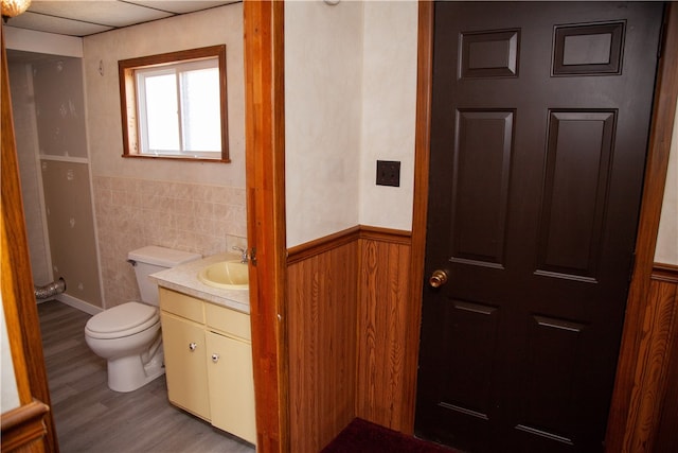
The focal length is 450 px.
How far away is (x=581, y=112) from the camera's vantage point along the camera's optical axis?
1.66 meters

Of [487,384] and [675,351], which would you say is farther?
[487,384]

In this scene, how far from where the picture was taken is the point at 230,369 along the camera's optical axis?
2.16 metres

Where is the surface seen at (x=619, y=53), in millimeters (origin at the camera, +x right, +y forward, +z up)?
(975, 1567, 601)

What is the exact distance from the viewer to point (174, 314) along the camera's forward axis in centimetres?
234

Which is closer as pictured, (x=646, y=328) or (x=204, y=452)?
(x=646, y=328)

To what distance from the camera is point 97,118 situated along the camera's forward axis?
3.38m

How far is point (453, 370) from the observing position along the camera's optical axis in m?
2.10

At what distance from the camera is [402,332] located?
86.4 inches

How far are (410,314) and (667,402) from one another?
3.37 feet

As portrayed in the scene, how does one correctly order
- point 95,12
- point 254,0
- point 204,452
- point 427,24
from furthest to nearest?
point 95,12
point 204,452
point 427,24
point 254,0

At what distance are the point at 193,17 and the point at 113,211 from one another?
1.63m

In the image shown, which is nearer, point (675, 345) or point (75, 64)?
point (675, 345)

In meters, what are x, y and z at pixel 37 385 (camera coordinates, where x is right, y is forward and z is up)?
(-0.74, 1.10, -0.39)

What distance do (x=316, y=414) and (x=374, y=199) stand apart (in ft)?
3.36

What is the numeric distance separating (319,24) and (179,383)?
1.94 meters

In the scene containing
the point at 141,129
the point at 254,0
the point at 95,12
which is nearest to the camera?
the point at 254,0

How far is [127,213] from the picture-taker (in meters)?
3.39

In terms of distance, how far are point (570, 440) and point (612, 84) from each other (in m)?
1.43

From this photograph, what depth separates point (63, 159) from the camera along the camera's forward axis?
3.74m

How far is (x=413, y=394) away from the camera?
7.25 feet

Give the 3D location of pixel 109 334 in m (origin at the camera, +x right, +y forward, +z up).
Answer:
(-1.29, 2.54, -0.61)

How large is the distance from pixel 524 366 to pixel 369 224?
93 cm
